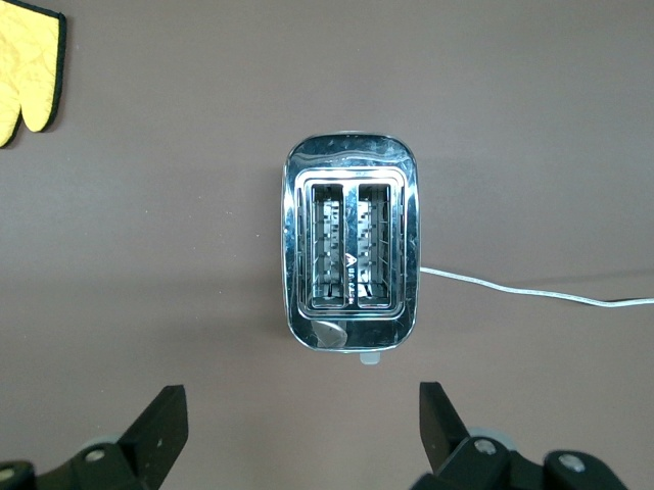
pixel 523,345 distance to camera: 62.5 centimeters.
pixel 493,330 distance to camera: 62.4 centimeters.
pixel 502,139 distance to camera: 60.2 centimeters.
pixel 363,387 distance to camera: 63.7 centimeters.
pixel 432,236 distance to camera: 61.6 centimeters.
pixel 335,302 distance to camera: 45.4 centimeters.
